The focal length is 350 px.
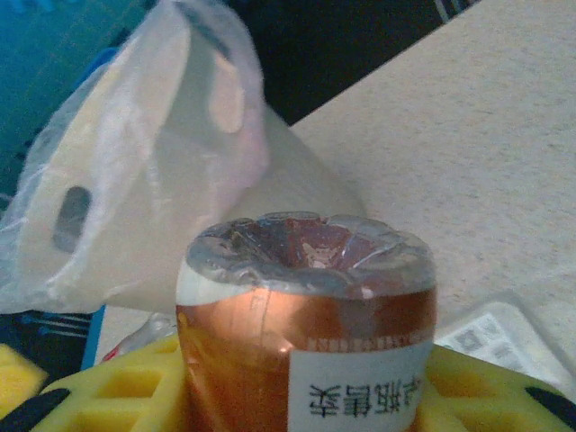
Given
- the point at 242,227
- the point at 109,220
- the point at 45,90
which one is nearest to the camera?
the point at 242,227

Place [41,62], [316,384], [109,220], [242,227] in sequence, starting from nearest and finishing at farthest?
[316,384]
[242,227]
[109,220]
[41,62]

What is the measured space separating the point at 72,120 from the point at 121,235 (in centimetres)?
26.5

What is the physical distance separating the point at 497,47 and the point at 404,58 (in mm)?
128

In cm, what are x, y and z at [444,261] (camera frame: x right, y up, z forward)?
(16.3, -4.4, 37.0)

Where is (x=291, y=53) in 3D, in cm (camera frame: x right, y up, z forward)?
(0.3, 24.9, 52.5)

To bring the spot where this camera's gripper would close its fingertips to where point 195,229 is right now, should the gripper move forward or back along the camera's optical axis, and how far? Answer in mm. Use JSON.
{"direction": "forward", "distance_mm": 138}

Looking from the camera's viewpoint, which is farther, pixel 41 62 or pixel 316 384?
pixel 41 62

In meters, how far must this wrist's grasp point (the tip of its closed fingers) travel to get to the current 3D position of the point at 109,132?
0.158

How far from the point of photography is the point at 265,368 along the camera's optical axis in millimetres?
52

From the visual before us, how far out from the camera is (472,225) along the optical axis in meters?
0.366

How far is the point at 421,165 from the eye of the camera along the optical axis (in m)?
0.433

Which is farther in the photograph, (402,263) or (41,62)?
(41,62)

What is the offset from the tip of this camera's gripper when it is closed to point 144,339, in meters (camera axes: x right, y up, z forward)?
(-0.243, -0.166, 0.491)

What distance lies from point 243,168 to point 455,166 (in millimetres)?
280

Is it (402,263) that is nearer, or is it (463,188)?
(402,263)

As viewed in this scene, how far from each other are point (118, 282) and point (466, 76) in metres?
0.454

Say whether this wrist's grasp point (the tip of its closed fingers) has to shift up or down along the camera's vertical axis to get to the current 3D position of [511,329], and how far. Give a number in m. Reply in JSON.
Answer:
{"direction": "down", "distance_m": 0.049}

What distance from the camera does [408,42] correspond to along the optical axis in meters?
0.522

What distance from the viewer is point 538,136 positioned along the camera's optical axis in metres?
0.358

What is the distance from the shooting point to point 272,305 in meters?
0.052

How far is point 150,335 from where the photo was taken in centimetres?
57.9

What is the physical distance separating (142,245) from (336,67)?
1.469ft

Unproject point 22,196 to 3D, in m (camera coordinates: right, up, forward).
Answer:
(-0.284, 0.024, 0.371)

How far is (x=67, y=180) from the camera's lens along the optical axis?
1.287 feet

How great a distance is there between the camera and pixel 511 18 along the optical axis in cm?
43.2

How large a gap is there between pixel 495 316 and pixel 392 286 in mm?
270
